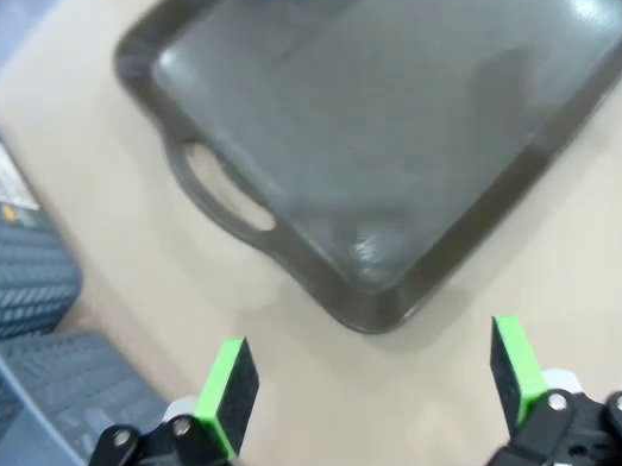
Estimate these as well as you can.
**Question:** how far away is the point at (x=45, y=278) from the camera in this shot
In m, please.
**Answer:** 0.258 m or so.

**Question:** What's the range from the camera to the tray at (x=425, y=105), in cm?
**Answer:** About 28.5 cm.

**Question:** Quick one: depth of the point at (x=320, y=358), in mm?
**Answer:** Estimated at 291 mm.

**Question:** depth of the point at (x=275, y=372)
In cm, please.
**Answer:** I'd estimate 29.3 cm.

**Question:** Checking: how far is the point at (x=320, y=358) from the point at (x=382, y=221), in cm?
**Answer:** approx 10.3 cm

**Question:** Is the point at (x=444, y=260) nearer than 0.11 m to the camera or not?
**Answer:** No

